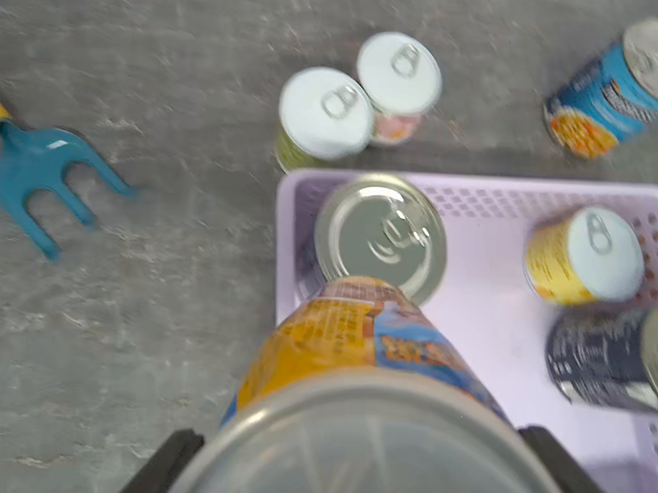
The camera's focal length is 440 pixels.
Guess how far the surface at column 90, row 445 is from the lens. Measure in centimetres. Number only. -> 32.1
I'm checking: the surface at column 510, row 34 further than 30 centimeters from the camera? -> yes
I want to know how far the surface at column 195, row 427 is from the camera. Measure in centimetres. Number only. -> 33.6
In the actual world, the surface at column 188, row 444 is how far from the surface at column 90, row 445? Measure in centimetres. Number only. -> 27.4
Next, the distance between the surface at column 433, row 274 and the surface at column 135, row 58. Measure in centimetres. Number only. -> 31.3
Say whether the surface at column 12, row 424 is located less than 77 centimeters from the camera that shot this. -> yes
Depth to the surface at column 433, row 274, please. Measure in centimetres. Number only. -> 27.1
